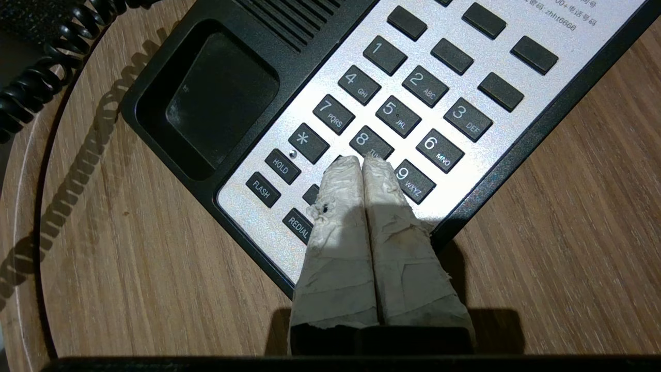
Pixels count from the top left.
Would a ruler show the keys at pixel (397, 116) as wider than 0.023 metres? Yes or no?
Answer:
No
